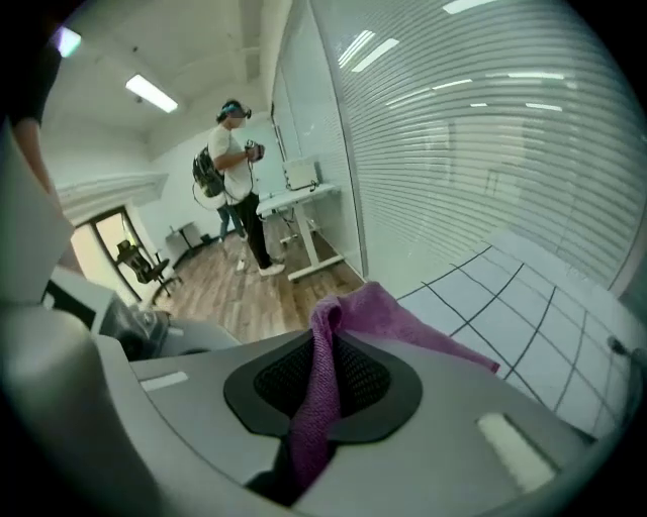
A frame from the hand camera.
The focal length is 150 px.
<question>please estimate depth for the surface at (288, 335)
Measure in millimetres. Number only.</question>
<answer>94</answer>
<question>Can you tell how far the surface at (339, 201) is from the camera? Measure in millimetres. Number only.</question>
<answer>1167</answer>
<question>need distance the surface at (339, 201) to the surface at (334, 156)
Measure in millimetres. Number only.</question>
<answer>345</answer>
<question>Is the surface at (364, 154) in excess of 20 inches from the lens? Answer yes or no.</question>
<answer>yes</answer>
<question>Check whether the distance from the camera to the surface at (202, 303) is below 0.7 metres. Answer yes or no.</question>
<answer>no</answer>
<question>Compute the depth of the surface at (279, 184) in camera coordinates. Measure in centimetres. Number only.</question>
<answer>343.9</answer>
